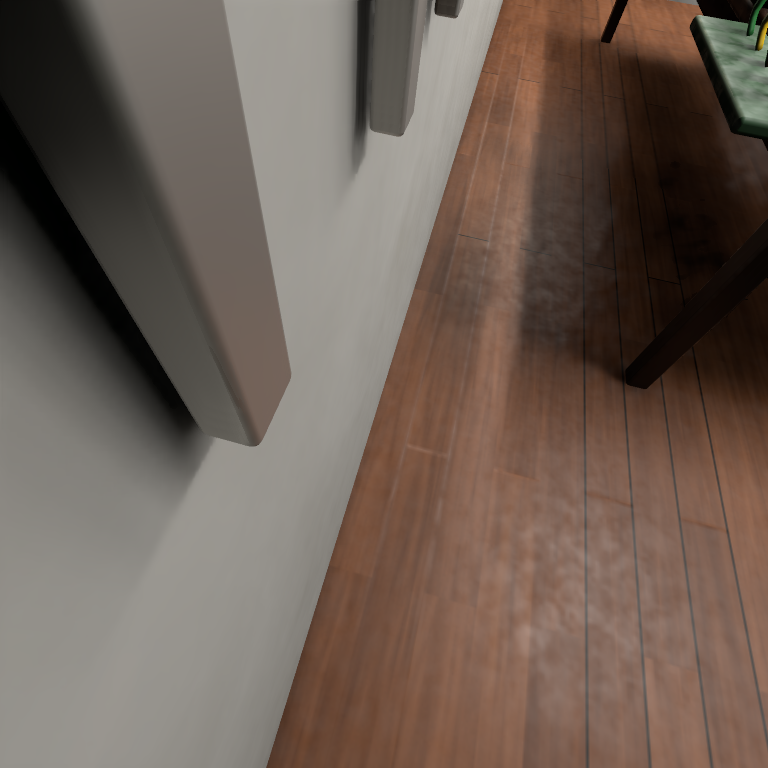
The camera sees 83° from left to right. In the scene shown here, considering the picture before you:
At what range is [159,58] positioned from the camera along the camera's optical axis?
3.18 inches

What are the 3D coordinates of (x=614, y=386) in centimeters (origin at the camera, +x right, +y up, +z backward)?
(76.0, -0.8, -142.5)

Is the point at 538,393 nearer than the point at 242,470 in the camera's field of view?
No

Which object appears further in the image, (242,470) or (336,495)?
(336,495)

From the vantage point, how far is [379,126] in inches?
13.85

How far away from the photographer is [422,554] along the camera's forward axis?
1089 millimetres

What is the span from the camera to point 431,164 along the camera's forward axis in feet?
3.500

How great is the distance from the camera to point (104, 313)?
0.137 meters

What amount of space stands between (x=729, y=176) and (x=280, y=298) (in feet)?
9.385

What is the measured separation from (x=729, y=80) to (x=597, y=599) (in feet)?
3.769

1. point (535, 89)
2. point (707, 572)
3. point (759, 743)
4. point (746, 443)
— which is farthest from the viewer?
point (535, 89)

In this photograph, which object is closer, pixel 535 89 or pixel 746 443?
pixel 746 443

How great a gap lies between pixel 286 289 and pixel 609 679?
114.9 cm

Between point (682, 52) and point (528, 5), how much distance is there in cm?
122.7

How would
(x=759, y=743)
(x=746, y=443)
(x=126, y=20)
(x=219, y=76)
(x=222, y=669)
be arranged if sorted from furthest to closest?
(x=746, y=443)
(x=759, y=743)
(x=222, y=669)
(x=219, y=76)
(x=126, y=20)

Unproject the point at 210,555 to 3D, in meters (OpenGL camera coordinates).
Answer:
(-0.112, -0.110, -0.278)

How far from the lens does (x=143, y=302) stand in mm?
123

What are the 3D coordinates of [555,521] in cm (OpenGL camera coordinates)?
(46.1, -36.9, -116.1)

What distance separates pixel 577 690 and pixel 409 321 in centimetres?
111.0

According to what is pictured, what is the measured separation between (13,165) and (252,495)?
271 millimetres

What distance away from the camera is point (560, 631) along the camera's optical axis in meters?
1.017

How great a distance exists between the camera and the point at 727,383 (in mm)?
1468

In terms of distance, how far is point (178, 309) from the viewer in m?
0.121
